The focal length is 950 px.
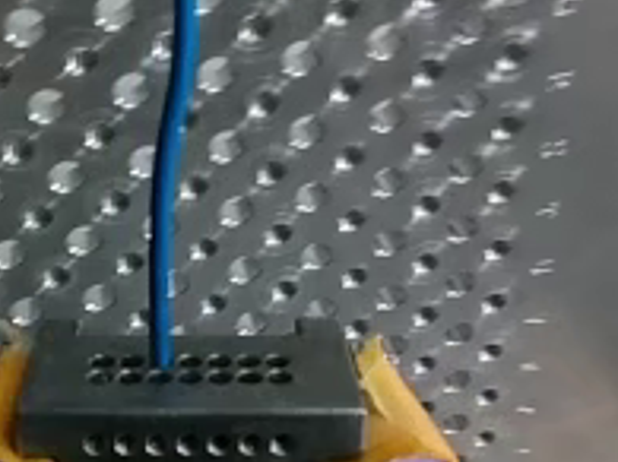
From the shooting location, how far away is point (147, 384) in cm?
11.8

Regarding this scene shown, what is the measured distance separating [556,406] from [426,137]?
0.401ft

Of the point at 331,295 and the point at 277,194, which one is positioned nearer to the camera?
the point at 277,194

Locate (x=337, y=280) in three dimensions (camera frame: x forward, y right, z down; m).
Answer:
(0.271, 0.008, 0.014)

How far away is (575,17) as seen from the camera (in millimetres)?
239

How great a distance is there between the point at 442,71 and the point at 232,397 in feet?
0.465

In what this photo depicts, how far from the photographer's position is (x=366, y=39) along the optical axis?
228 mm

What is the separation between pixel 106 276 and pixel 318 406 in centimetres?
14.7

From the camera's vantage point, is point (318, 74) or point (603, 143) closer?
point (318, 74)

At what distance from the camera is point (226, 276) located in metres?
0.261

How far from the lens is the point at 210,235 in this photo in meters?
0.251

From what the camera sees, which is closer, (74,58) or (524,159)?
(74,58)

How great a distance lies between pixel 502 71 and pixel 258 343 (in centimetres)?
13.8

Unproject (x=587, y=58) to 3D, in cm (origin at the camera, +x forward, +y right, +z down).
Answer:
(24.7, 6.7, -4.2)

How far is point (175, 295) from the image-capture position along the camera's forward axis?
26.1cm

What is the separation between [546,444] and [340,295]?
0.108m

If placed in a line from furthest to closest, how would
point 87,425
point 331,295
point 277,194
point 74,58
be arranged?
1. point 331,295
2. point 277,194
3. point 74,58
4. point 87,425

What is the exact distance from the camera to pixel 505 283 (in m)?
0.287

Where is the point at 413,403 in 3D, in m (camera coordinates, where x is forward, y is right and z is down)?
(0.127, 0.013, 0.022)

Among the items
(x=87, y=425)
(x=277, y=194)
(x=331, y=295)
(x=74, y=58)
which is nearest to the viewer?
(x=87, y=425)

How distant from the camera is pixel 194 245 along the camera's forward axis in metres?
0.254

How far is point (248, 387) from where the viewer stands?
0.118 m

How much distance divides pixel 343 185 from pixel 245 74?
43mm
